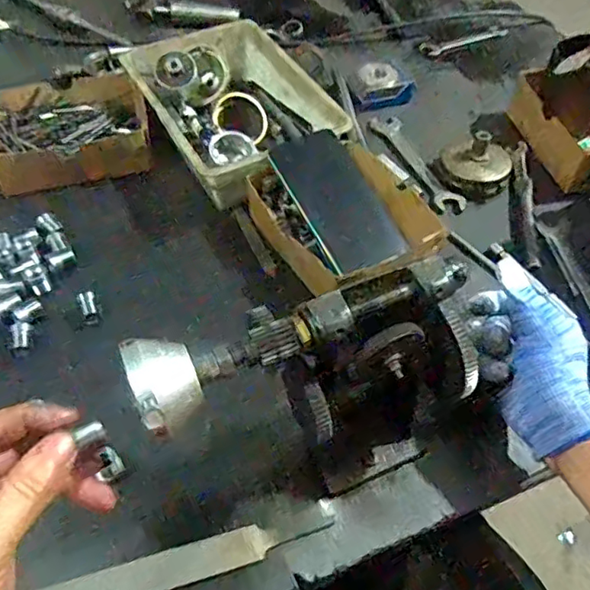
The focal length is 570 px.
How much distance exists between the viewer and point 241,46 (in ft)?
2.374

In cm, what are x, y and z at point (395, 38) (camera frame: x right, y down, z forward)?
(15.0, -38.4, 85.3)

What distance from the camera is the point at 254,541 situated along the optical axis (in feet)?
1.279

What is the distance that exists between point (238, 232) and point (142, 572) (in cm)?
32.9

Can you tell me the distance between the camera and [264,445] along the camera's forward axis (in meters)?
0.421

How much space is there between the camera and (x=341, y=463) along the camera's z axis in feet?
1.398

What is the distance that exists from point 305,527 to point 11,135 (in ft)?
1.652

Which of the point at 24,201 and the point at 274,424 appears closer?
the point at 274,424

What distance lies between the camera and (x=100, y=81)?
28.59 inches

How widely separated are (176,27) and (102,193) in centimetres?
38.4

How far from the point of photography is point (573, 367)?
0.389 m

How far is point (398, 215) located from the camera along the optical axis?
0.563 metres

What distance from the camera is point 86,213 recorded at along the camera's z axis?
22.73 inches

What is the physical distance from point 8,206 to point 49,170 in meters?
0.055

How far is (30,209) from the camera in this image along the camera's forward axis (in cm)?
57.9

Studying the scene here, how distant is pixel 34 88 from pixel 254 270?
34.0cm

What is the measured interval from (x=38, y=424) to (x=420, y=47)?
772 millimetres

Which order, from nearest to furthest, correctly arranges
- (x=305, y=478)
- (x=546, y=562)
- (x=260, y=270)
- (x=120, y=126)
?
(x=305, y=478), (x=260, y=270), (x=120, y=126), (x=546, y=562)

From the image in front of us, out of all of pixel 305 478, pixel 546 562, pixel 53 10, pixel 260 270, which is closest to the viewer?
pixel 305 478

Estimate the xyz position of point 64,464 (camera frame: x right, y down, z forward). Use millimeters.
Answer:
(-103, 76, 255)

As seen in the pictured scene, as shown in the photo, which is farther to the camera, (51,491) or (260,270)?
(260,270)

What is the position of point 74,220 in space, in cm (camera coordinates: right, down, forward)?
(-22.1, -7.5, 57.2)
